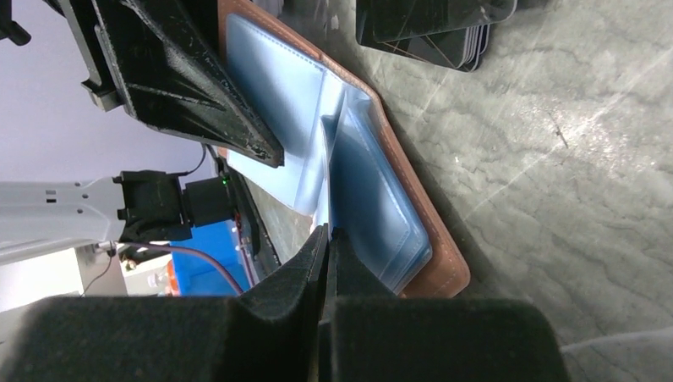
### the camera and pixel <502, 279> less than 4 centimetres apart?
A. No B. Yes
A

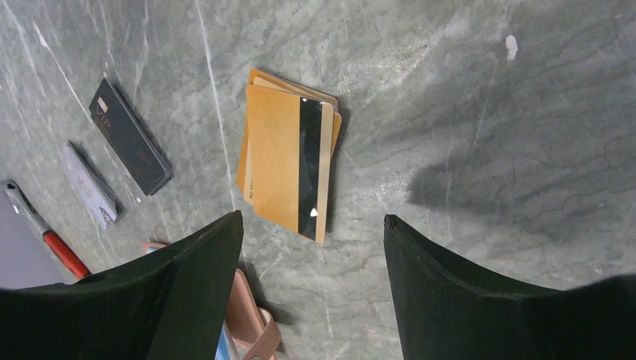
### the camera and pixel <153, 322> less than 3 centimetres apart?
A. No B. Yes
A

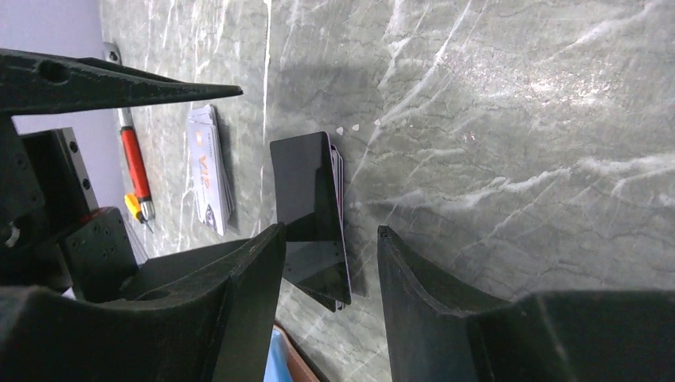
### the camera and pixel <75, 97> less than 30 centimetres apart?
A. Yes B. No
A

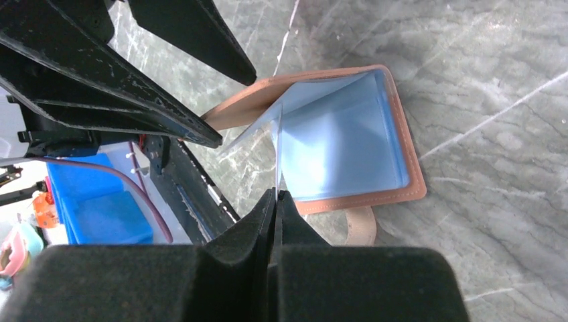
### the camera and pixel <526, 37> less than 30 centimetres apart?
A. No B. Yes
B

